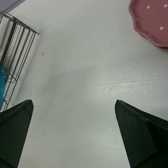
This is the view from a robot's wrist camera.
Relative to my gripper, is the pink plates seen at (161, 22) on the left or the right?
Right

remaining fingertip advance to the pink plates seen at (161, 22)?
About 171 millimeters

